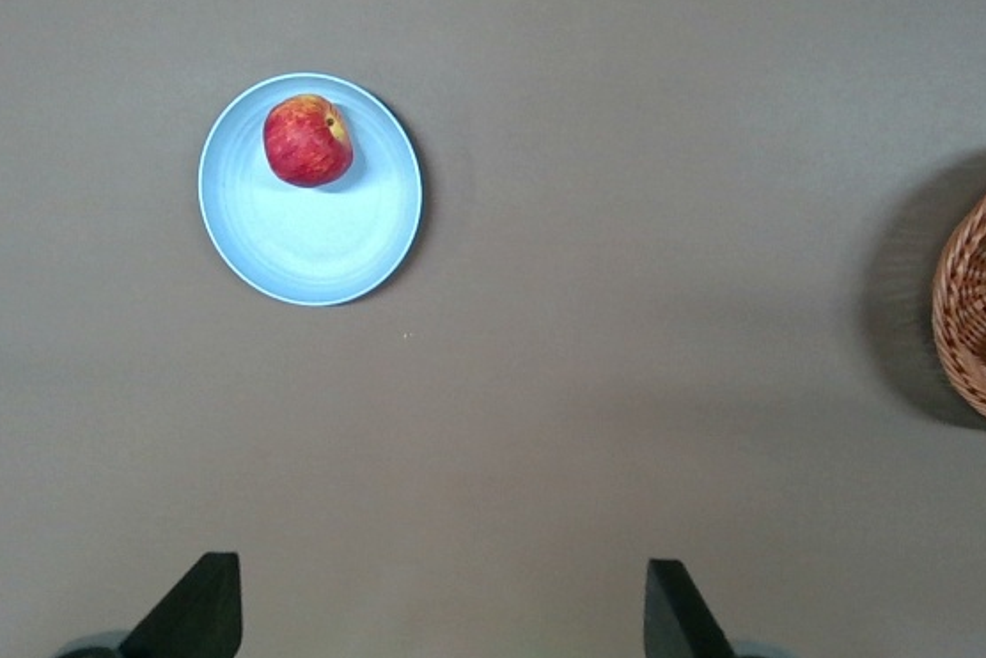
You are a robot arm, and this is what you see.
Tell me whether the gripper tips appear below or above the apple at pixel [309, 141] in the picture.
Below.
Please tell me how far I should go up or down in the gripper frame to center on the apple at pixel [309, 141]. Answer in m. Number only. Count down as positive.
-0.178
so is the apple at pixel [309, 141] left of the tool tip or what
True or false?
True.
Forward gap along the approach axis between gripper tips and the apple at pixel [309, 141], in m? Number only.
0.363
